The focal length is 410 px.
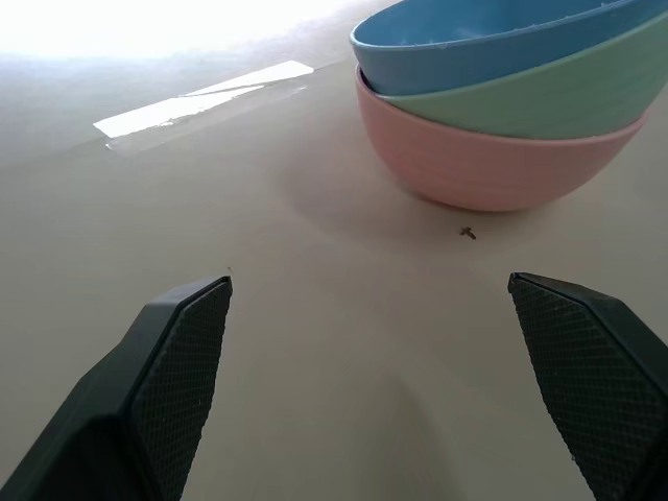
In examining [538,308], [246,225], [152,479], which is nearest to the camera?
[152,479]

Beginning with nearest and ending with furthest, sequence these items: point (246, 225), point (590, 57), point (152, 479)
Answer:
point (152, 479) → point (590, 57) → point (246, 225)

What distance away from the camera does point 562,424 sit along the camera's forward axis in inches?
3.15

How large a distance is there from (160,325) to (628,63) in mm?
159

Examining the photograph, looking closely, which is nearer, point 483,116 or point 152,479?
point 152,479

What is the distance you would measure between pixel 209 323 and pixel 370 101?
12.9cm

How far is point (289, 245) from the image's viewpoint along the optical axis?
185 millimetres

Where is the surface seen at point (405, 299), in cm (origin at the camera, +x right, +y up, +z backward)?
(2.8, -1.9, -16.2)

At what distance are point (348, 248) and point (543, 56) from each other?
102 mm

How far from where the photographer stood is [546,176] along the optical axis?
0.541 feet

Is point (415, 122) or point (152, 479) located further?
point (415, 122)

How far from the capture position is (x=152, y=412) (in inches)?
2.43

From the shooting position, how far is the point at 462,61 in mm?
138

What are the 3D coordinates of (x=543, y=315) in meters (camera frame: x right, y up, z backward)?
(0.045, -0.014, -0.089)

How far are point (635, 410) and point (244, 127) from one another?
25.4cm

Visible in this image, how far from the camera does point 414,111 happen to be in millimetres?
161

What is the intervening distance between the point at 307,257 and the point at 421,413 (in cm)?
8.1

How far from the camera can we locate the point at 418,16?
0.761 feet

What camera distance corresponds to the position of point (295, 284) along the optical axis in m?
0.167

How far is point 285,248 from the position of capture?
18.4 centimetres

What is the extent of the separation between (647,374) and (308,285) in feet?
0.397

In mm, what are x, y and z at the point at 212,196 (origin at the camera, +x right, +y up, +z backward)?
(-62, 28, -211)

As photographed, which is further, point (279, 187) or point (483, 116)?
point (279, 187)
